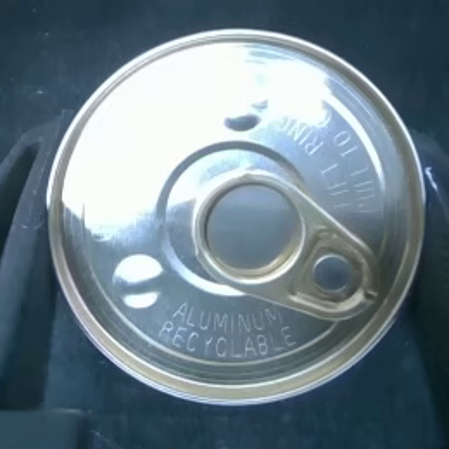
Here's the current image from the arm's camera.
**Could a parallel gripper set to 3.4 cm close around the can at (237, 216)?**
no

**Could you estimate how far the can at (237, 216) is from the camera in centimetres? Round it. Reply in plain English.**
That's 10 cm.

